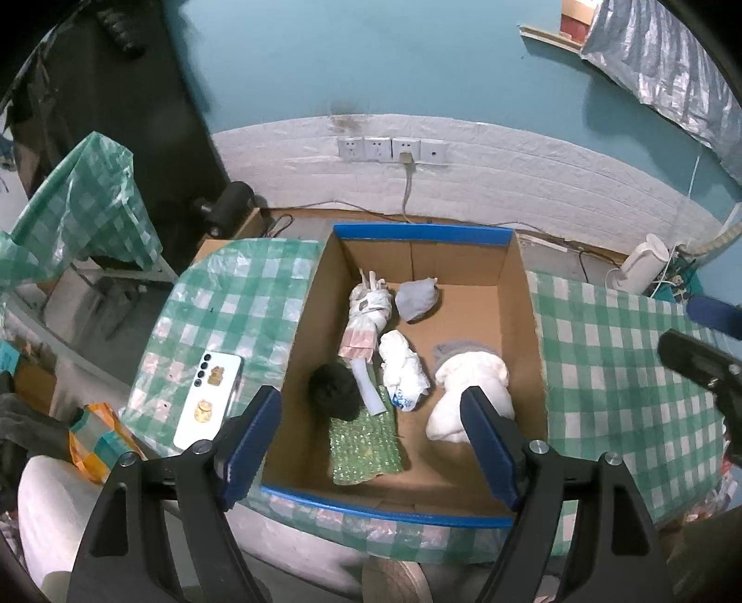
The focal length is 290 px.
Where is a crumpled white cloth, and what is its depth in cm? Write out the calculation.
Pixel: (401, 367)
Edge pixels: (382, 378), (420, 362)
Span in pixels = √((420 - 382)² + (378 - 362)²) = 41 px
Physical span ≈ 4.5 cm
Depth = focal length · physical span / span in pixels = 290 · 4.5 / 41 = 31.8 cm
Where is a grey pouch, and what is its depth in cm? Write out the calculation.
Pixel: (416, 299)
Edge pixels: (396, 305), (440, 293)
Span in pixels = √((440 - 396)² + (305 - 293)²) = 46 px
Physical span ≈ 5.7 cm
Depth = focal length · physical span / span in pixels = 290 · 5.7 / 46 = 35.9 cm
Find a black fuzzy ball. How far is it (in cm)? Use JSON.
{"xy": [333, 392], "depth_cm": 28.7}
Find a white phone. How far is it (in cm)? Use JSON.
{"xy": [208, 399], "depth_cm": 34.1}
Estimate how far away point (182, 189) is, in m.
0.754
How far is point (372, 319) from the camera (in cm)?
33.7
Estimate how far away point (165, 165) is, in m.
0.642
